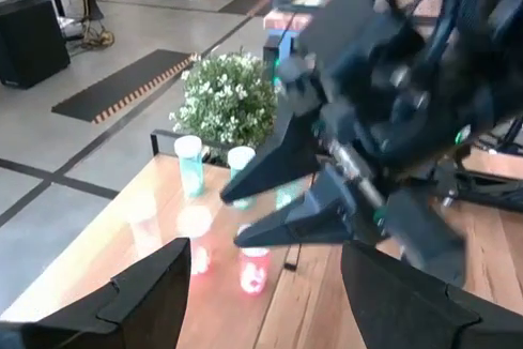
1. gripper to the white cap at (x=188, y=143): go left or go right?
left
2. After a 16 inches push forward along its pointing axis, is the end effector still shy of the white cap at (x=188, y=143)? Yes or no?
no
